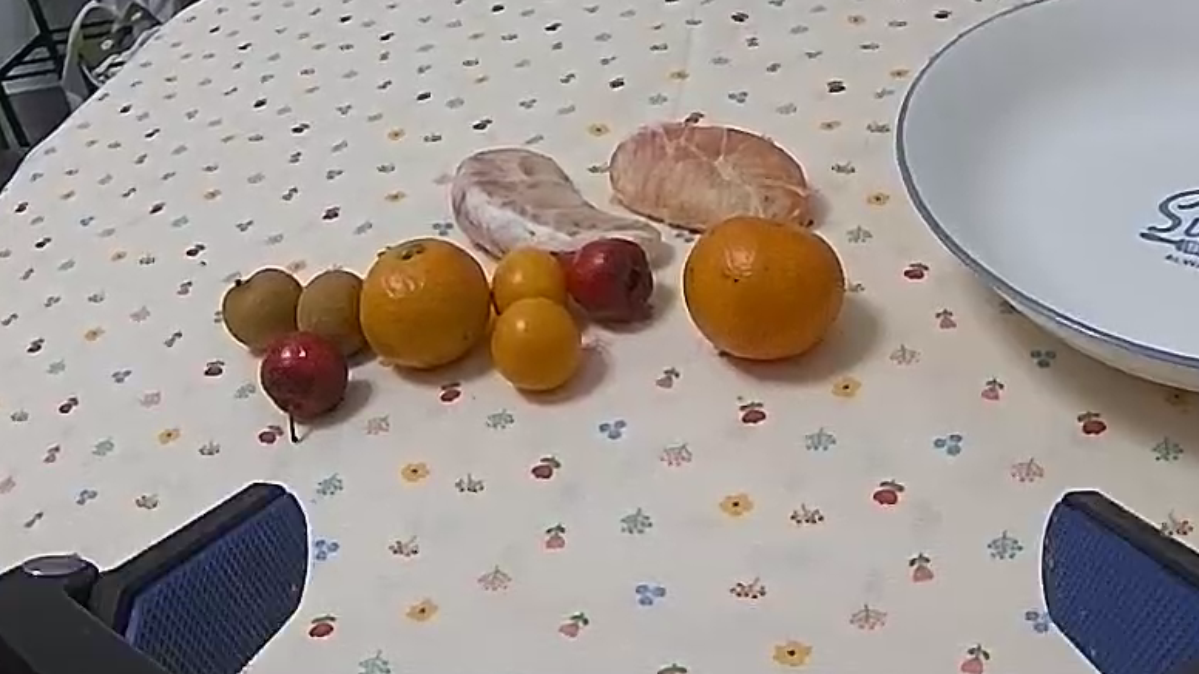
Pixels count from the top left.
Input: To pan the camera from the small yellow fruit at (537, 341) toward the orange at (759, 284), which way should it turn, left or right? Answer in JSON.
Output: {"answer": "right"}
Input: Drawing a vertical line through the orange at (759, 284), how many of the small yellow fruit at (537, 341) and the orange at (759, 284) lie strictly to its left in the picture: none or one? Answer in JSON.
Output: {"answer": "one"}
